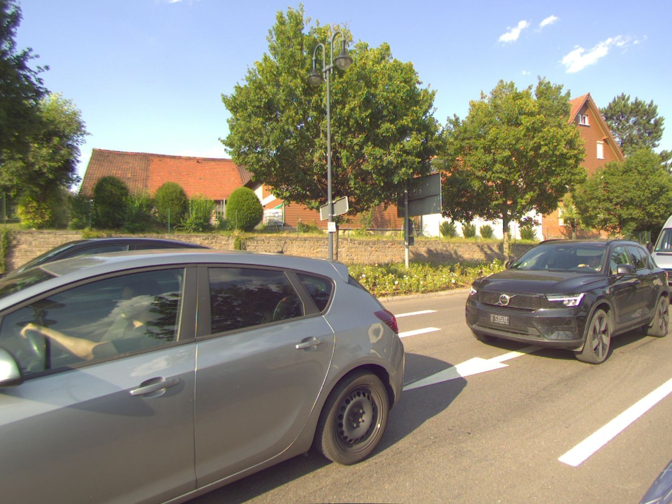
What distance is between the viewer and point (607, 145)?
36771 mm

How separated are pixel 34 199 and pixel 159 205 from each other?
535 centimetres

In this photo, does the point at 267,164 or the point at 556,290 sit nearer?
the point at 556,290

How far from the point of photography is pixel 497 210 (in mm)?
18805

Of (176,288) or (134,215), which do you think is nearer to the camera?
(176,288)

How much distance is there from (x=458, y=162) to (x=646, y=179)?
12207 millimetres

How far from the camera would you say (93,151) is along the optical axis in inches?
1607

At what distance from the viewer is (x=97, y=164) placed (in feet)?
128

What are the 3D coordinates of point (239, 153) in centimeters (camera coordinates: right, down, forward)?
(-318, -315, 1389)

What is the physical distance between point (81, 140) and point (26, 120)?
51.5 ft

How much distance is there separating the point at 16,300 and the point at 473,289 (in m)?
5.70

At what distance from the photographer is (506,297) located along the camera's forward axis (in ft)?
18.3

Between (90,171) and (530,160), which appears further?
(90,171)

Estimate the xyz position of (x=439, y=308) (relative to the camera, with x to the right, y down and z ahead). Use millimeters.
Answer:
(2497, 1296, 9952)

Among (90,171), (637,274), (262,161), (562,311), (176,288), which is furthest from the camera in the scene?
(90,171)

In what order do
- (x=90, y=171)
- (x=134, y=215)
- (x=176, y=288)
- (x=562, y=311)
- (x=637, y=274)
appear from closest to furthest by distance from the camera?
(x=176, y=288)
(x=562, y=311)
(x=637, y=274)
(x=134, y=215)
(x=90, y=171)

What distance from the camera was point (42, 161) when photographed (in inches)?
698

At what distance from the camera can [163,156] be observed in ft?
142

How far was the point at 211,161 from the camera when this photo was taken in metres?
44.4

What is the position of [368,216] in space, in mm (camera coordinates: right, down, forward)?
(2148, -2224, 27221)

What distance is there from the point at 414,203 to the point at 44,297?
14.6m

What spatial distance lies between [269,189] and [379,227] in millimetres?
14031

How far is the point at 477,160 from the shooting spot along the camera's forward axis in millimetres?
17226
